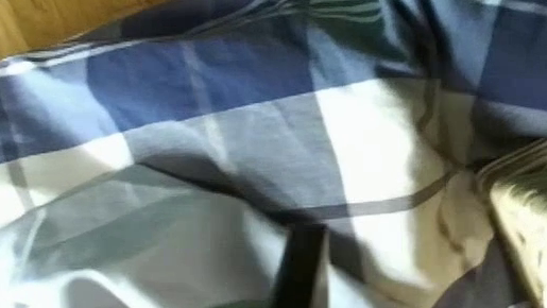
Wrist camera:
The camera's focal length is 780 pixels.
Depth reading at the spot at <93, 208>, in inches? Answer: 20.4 inches.
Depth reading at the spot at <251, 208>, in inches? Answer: 20.1 inches.
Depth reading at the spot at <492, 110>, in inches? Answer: 19.5 inches.
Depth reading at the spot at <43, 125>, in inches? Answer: 22.0 inches.
